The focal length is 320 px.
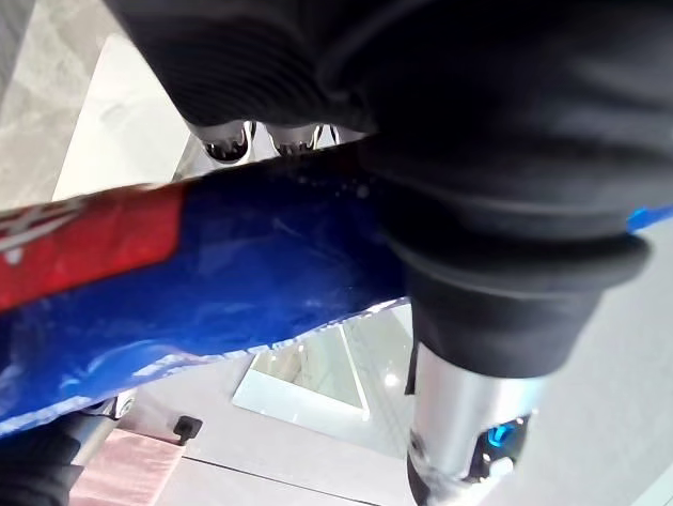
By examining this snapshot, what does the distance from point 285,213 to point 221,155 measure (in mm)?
71

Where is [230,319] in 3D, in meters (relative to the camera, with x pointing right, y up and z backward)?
(-0.029, -0.018, -0.087)

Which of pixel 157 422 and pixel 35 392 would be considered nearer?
pixel 35 392

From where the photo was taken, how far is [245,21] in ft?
0.223

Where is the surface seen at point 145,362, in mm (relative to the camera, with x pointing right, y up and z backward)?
(-52, -30, -88)

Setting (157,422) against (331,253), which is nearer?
(331,253)

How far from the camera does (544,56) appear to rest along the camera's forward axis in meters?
0.047

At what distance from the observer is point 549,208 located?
5.5 centimetres

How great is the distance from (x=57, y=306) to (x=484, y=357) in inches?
4.00

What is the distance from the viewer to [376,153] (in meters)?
0.065

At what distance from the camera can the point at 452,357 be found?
0.230 feet

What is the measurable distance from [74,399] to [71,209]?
1.86 inches

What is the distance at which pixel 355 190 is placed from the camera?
0.076 meters

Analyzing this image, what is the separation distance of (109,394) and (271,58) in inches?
3.76

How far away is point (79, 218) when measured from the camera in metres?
0.086

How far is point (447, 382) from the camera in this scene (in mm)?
72

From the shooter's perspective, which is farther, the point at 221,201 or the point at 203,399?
the point at 203,399

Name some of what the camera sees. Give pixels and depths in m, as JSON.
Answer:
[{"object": "blue tube", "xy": [207, 273], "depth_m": 0.083}]
